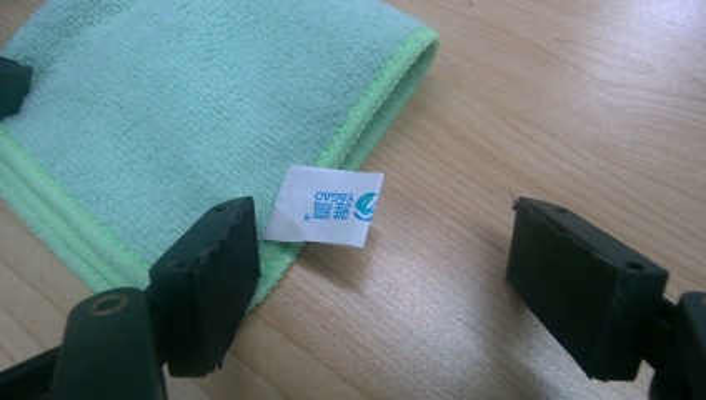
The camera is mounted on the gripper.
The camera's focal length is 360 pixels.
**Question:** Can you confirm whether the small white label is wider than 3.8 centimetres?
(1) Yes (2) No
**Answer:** 2

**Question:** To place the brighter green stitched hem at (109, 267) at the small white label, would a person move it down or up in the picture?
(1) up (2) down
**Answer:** 1

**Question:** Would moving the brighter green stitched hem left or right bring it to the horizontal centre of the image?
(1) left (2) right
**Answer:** 2

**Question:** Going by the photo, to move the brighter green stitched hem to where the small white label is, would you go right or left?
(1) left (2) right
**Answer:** 2

